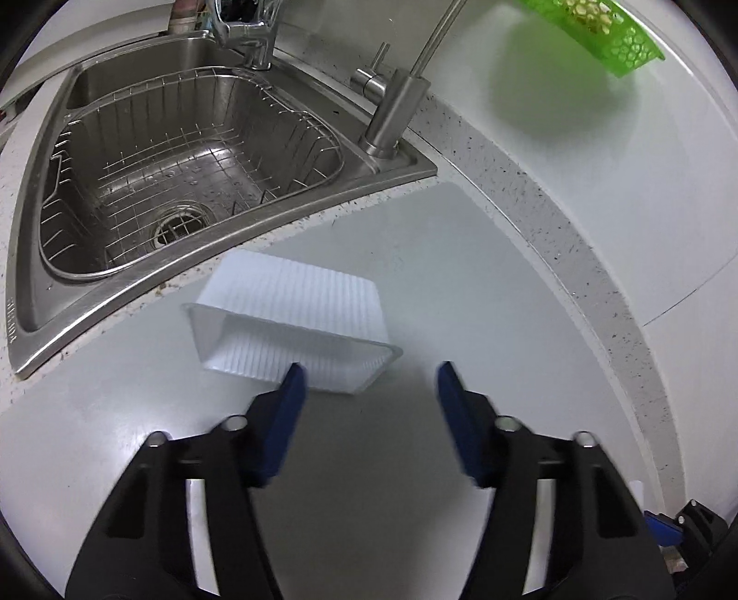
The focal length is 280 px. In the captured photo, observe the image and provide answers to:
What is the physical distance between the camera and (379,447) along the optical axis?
127 mm

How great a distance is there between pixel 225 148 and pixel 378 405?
1.368ft

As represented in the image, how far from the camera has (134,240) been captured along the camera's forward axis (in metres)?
0.267

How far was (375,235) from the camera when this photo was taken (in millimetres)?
196

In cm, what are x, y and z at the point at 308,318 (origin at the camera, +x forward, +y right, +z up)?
(9.6, -2.1, -0.7)

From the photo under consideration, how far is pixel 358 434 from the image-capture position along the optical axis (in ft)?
0.414

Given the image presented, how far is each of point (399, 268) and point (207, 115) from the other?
0.380 m

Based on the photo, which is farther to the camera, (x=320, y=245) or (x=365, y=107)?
(x=365, y=107)

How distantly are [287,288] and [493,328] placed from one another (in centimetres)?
16.0

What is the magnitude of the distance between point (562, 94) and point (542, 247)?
181mm

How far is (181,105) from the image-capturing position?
27.0 cm

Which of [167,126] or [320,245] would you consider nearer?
[320,245]

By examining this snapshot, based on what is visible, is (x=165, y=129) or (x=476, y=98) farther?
(x=165, y=129)

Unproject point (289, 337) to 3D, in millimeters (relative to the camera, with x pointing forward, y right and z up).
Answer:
(136, -39, -19)

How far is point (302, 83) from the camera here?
308 millimetres

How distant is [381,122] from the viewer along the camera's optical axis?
0.766 feet

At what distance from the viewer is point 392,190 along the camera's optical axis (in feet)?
0.767
